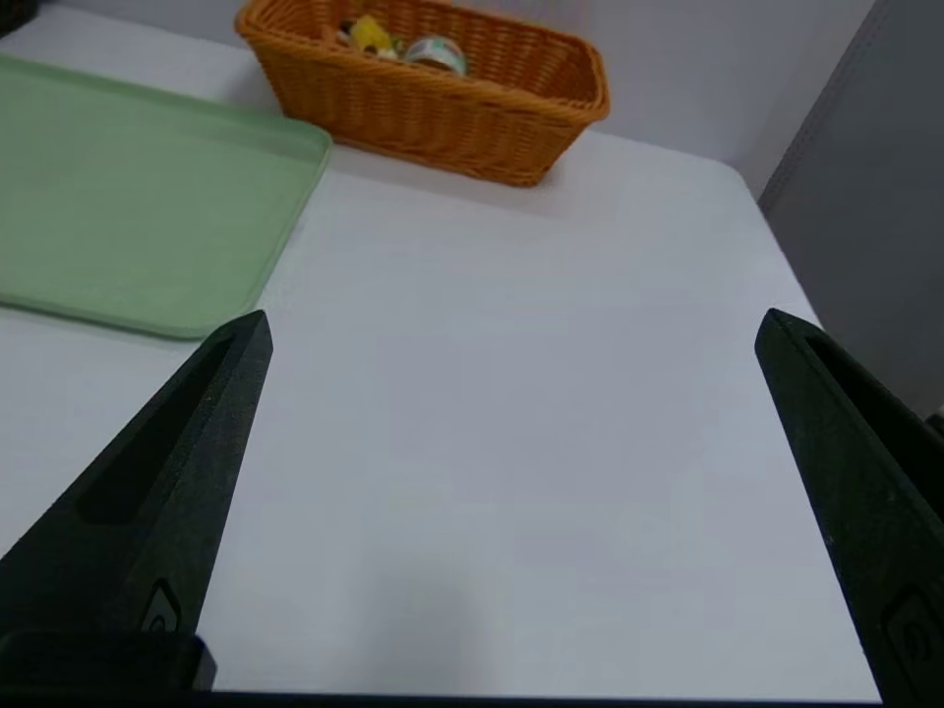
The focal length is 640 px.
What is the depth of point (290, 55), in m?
0.46
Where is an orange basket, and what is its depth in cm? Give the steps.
Pixel: (433, 108)
Edges: (238, 33), (593, 123)
Span in the image = √((593 - 238)² + (123 - 33)²) = 366 px
Physical span ≈ 26.6 cm
Distance = focal length × physical span / span in the image = 640 × 26.6 / 366 = 46.5 cm
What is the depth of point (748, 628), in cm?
28.7
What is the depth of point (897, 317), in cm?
82.8
